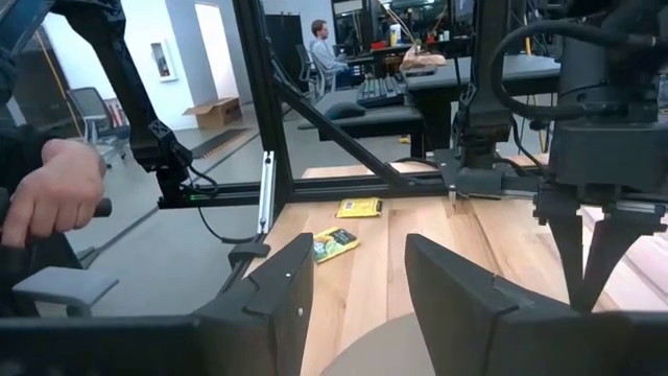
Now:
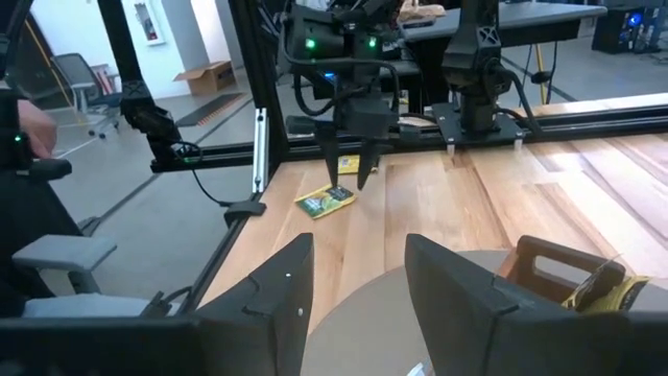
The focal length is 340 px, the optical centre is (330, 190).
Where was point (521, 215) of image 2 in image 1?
[522, 265]
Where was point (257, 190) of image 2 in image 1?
[261, 231]
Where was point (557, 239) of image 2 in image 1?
[559, 292]
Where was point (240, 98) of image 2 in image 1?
[246, 133]
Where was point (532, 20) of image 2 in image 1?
[529, 73]
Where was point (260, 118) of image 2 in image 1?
[268, 160]
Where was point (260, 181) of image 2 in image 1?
[265, 222]
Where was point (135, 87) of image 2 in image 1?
[149, 127]
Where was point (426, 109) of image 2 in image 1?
[428, 154]
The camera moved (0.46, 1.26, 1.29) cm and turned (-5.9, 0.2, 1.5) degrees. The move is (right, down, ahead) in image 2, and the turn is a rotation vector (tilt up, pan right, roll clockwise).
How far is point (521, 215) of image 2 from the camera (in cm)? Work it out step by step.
Match in image 1: (522, 265)
Lens distortion: small
Corrected for the turn = (522, 265) rotated by (5.9, -0.2, -1.5) degrees = (519, 224)
Disparity in y = 224 - 215 = 9 px, too small to triangulate
Estimated depth ≈ 40.5 cm
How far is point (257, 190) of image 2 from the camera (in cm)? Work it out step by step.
Match in image 1: (261, 231)
Lens distortion: small
Corrected for the turn = (261, 231) rotated by (5.9, -0.2, -1.5) degrees = (261, 198)
Disparity in y = 198 - 190 = 8 px, too small to triangulate
Estimated depth ≈ 55.8 cm
